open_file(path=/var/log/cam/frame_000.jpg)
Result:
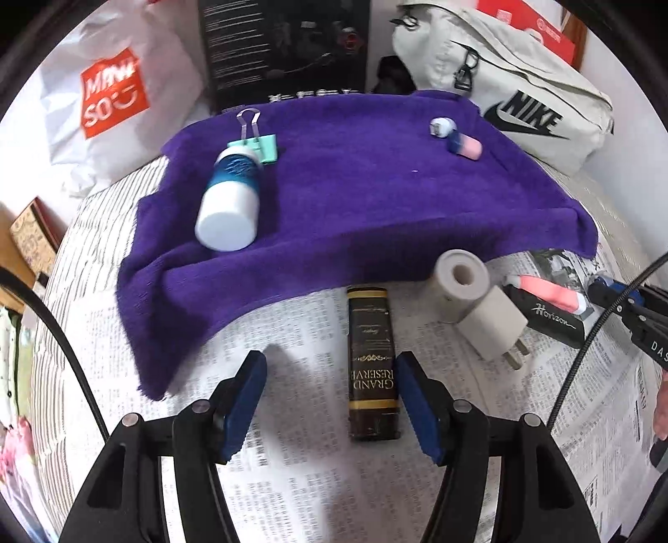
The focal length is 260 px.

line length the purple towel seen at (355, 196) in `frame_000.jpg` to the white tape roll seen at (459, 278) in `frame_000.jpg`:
9.6 cm
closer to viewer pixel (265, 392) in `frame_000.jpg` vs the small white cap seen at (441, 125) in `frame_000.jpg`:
pixel (265, 392) in `frame_000.jpg`
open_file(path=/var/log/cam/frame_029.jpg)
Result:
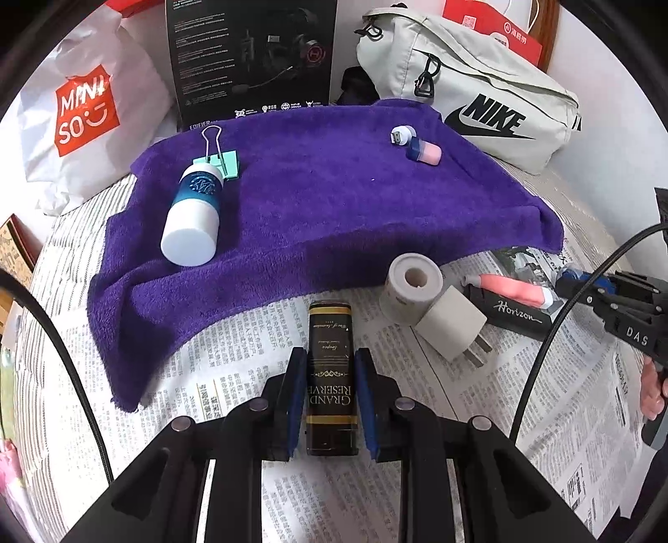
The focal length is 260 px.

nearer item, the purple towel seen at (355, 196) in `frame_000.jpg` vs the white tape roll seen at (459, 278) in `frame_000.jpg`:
the white tape roll
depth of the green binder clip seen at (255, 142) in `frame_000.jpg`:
18.9 cm
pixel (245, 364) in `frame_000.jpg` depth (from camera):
10.1 cm
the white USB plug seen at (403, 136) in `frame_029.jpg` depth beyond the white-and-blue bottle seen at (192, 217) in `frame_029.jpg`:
11.2 cm
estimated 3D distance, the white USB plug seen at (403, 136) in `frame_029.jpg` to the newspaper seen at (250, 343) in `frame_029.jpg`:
26.2 cm
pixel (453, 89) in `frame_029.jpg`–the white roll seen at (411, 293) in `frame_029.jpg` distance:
30.0 cm
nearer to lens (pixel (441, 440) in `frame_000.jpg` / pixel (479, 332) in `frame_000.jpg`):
pixel (441, 440) in `frame_000.jpg`
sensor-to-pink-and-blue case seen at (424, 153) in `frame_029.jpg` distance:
22.3 cm
